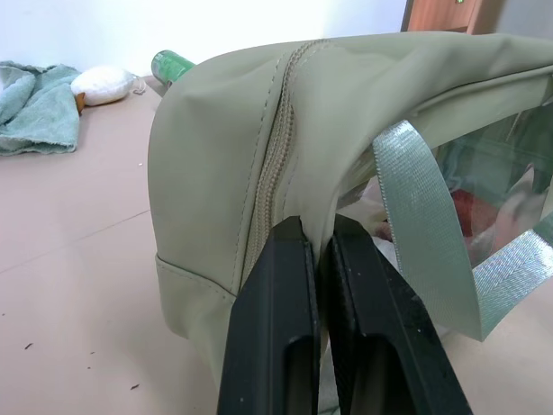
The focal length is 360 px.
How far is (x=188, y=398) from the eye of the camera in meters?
0.18

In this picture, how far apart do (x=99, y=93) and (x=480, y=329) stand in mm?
515

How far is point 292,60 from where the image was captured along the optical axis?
103mm

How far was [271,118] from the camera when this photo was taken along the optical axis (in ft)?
0.34

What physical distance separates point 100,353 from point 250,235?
13.7 cm

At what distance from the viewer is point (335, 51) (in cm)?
10.3

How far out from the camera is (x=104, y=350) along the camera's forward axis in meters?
0.20

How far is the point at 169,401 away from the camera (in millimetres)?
176

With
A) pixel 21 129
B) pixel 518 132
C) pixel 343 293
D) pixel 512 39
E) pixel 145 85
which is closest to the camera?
pixel 343 293

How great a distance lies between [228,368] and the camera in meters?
0.06

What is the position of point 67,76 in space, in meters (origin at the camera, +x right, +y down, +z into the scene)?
(-0.297, -0.187, 0.506)

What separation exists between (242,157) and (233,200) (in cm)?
1.5

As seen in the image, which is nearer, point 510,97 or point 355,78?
point 355,78

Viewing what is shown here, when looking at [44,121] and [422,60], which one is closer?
[422,60]

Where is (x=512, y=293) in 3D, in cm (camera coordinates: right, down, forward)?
(9.4, 3.4, 13.9)

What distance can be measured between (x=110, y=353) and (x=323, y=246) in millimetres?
169

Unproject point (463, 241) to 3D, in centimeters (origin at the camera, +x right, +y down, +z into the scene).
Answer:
(5.8, 1.1, 10.9)

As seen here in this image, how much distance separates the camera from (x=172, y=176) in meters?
0.13

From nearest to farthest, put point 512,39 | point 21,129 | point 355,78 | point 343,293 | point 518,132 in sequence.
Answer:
point 343,293
point 355,78
point 512,39
point 518,132
point 21,129

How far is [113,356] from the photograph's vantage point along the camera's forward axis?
195mm

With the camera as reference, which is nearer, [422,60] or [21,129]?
[422,60]

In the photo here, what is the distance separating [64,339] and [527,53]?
0.848ft

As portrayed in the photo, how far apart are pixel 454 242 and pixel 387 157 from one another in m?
0.04
